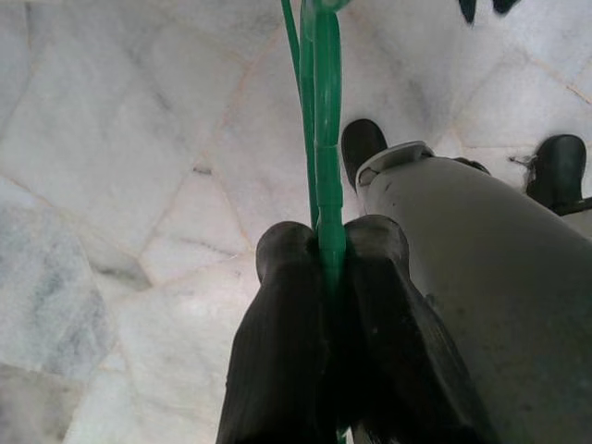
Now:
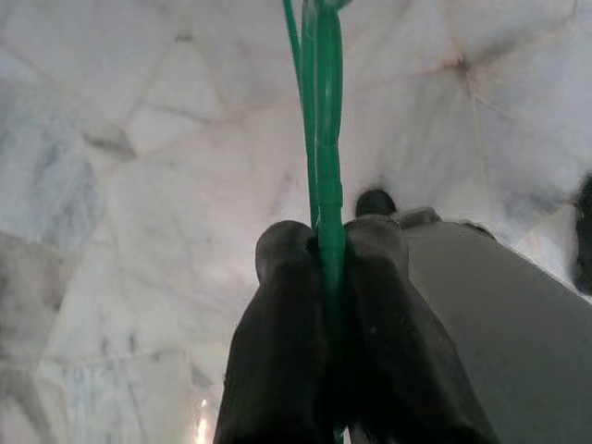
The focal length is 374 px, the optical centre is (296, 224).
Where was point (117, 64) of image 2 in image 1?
[129, 194]
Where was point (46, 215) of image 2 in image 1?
[48, 343]
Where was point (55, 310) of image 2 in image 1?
[59, 439]
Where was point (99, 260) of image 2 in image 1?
[110, 387]
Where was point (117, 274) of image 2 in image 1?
[131, 401]
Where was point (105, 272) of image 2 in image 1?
[118, 399]
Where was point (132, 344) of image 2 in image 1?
out of view
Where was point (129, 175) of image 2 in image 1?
[144, 303]
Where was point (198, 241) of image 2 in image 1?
[221, 368]
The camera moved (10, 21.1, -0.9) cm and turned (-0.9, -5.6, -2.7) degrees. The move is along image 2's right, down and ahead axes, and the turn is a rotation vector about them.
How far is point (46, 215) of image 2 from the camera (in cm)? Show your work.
Match in image 1: (48, 343)
Lens distortion: small
Without the rotation = (48, 343) rotated by (0.9, 5.6, 2.7) degrees = (94, 320)
Parallax in y = 320 - 215 = 105 px
Pixels from centre = 320 - 224 = 96 px
Depth = (focal length * move down - pixels from centre * move ahead) / parallax = (374 * 21.1 - 96 * (-0.9)) / 105 = (7891.4 - (-86.4)) / 105 = 7977.8 / 105 = 76.0 cm
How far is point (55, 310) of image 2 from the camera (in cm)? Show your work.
Match in image 1: (59, 439)
Lens distortion: small
Without the rotation = (59, 439) rotated by (0.9, 5.6, 2.7) degrees = (100, 410)
Parallax in y = 410 - 310 = 100 px
Pixels from centre = 410 - 224 = 186 px
Depth = (focal length * move down - pixels from centre * move ahead) / parallax = (374 * 21.1 - 186 * (-0.9)) / 100 = (7891.4 - (-167.4)) / 100 = 8058.8 / 100 = 80.6 cm
